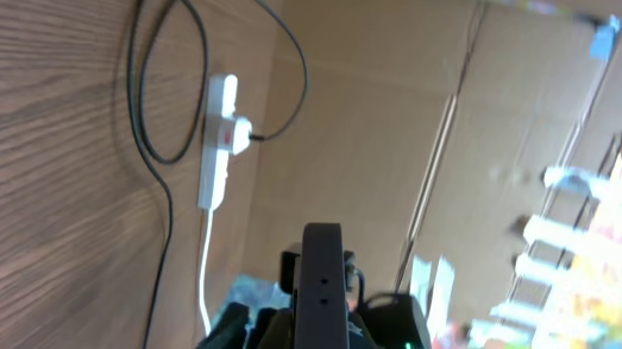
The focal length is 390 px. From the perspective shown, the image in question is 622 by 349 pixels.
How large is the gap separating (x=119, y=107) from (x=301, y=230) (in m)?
0.728

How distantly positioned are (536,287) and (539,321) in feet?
0.353

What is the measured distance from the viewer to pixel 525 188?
92.6cm

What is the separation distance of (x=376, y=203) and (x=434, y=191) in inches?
5.83

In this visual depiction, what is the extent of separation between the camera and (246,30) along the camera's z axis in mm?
671

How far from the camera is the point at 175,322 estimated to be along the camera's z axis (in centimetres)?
61.2

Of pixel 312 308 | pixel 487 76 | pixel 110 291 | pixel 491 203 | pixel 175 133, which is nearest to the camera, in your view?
pixel 312 308

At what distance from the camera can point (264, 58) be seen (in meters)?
0.836

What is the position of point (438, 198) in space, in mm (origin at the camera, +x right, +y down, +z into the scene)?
(320, 62, 959)

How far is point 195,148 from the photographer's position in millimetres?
549

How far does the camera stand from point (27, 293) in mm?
280

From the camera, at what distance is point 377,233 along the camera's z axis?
3.297ft

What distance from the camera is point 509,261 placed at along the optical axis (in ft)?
3.219

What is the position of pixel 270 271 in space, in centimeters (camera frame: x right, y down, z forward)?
(-11.3, 27.2, 107.9)

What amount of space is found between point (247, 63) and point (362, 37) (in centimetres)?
30.1

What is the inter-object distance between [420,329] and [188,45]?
40.1 cm

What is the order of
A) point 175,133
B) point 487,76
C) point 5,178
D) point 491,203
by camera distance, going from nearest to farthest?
point 5,178, point 175,133, point 487,76, point 491,203

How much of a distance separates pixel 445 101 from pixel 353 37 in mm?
258

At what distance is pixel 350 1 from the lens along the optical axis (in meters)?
0.866

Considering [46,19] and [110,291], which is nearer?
[46,19]

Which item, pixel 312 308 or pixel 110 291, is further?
pixel 110 291

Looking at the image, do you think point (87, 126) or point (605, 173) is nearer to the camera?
point (87, 126)

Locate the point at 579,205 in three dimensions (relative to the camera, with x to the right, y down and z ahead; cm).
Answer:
(66.3, 7.7, 92.1)
